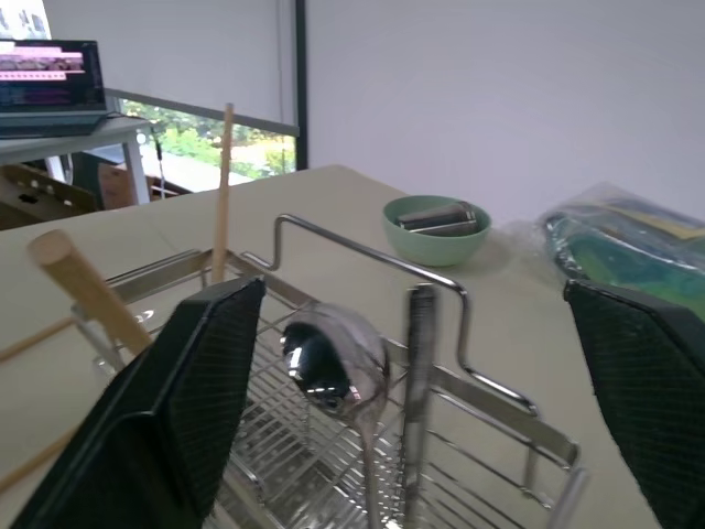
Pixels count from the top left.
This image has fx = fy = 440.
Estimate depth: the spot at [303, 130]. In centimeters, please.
112.5 centimeters
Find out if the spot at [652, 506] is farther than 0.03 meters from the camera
yep
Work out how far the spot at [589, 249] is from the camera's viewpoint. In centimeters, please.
47.3 centimeters
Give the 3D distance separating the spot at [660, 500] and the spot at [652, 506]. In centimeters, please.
0.3 centimeters
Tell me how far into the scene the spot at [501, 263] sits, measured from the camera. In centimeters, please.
51.7 centimeters
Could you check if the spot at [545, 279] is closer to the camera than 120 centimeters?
yep
